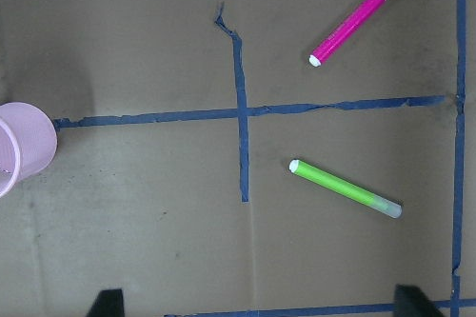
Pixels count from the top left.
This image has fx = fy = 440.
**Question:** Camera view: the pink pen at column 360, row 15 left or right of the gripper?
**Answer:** right

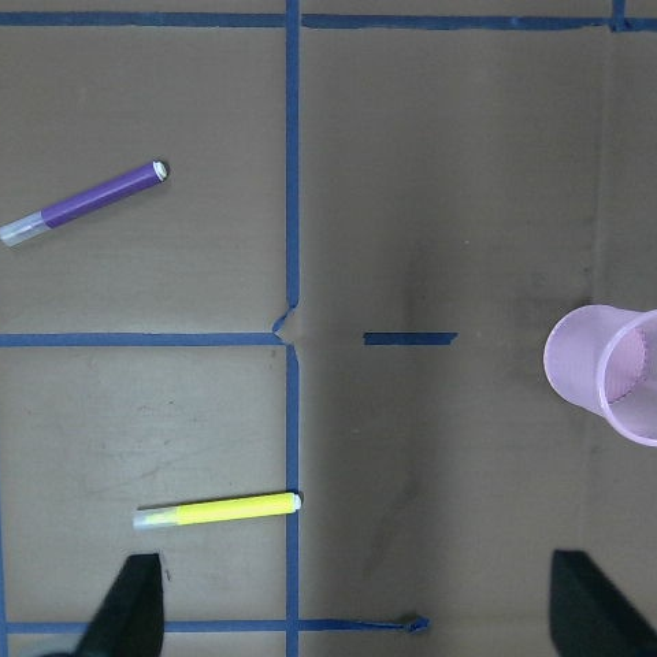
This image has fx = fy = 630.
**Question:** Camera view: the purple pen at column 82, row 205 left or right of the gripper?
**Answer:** left

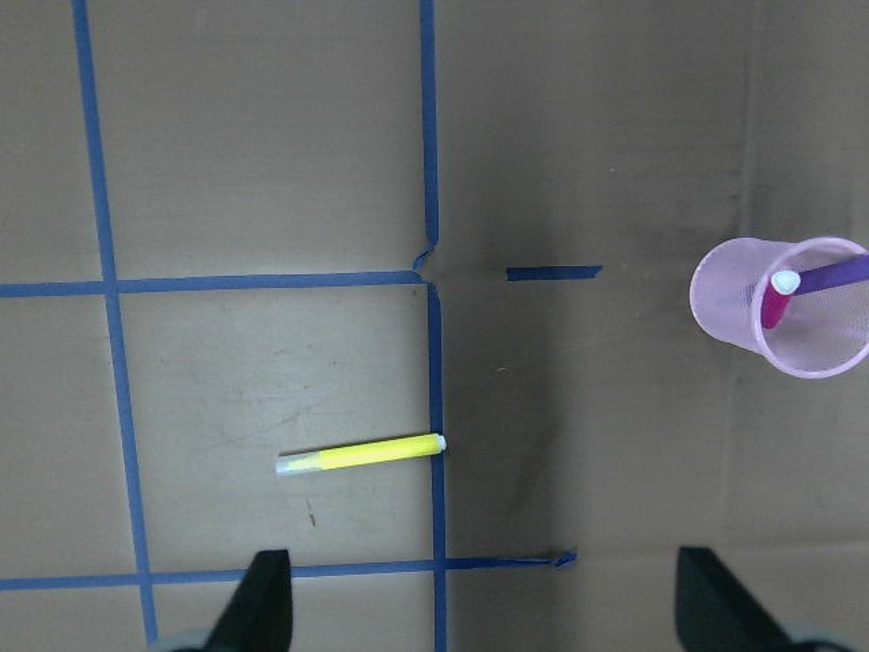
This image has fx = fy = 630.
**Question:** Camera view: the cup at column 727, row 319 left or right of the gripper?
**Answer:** right

